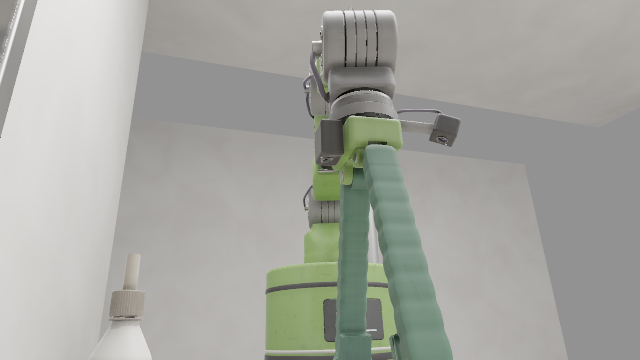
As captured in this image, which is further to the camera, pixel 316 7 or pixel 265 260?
pixel 265 260

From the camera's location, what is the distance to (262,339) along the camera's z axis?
287.4 cm

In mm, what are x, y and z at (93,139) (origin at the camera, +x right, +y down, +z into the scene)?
(-593, -106, 1068)

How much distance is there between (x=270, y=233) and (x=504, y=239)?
2247mm

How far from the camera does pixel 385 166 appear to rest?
1.129ft

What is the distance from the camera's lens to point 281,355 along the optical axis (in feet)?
3.053

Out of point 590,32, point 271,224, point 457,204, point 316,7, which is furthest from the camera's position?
point 457,204

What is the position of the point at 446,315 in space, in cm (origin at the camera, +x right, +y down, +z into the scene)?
(105.2, 112.7, 339.5)

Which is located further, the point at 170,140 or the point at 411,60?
the point at 170,140

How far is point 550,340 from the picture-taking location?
11.930ft

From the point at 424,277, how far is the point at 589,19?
8.649 ft

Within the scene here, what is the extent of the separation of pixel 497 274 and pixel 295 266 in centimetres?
325.9

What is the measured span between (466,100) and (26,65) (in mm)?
2910

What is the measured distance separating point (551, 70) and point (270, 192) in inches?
85.92

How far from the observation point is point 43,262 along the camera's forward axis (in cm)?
76.3

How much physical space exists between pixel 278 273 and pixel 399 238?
0.744m

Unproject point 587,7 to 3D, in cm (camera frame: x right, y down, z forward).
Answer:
(143.6, -92.6, 219.2)

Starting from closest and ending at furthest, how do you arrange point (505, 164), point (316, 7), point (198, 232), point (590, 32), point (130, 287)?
point (130, 287) < point (316, 7) < point (590, 32) < point (198, 232) < point (505, 164)

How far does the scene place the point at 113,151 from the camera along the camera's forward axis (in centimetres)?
136.1

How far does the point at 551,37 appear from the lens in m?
2.411

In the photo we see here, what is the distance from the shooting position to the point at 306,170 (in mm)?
3445

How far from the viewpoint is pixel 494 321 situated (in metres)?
3.521
